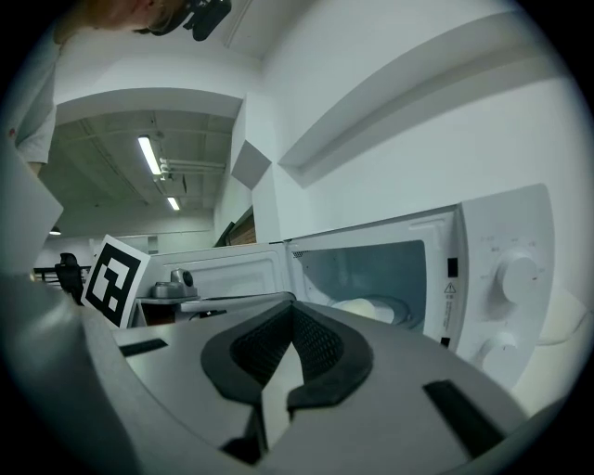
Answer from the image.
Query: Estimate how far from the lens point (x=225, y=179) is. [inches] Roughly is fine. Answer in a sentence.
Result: From the lens, point (x=225, y=179) is about 98 inches away.
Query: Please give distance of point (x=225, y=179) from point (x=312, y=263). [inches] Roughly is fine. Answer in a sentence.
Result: Point (x=225, y=179) and point (x=312, y=263) are 109 inches apart.
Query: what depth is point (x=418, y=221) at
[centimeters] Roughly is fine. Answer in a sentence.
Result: Point (x=418, y=221) sits 14 centimeters from the camera.
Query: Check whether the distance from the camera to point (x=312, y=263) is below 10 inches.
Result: no
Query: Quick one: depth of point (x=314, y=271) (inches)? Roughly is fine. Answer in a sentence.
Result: Relative to the camera, point (x=314, y=271) sits at a depth of 16 inches.
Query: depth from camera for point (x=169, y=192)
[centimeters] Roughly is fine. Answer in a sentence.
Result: In camera coordinates, point (x=169, y=192) has a depth of 317 centimeters.
